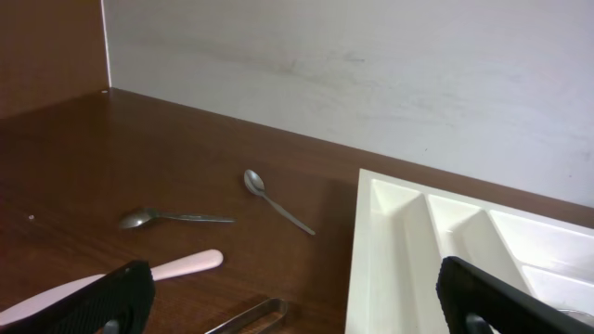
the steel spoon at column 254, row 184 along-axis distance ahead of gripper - 31.2 cm
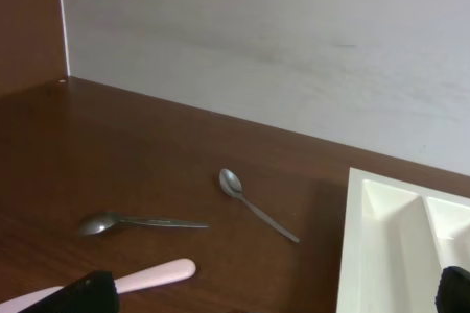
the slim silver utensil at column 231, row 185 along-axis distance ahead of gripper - 30.6 cm
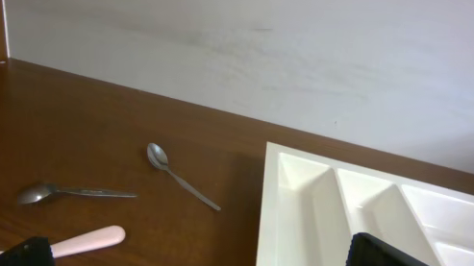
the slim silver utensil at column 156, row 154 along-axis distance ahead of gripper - 31.9 cm
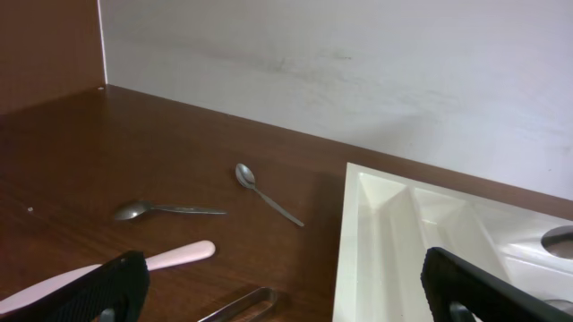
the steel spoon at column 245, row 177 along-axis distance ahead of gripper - 31.2 cm
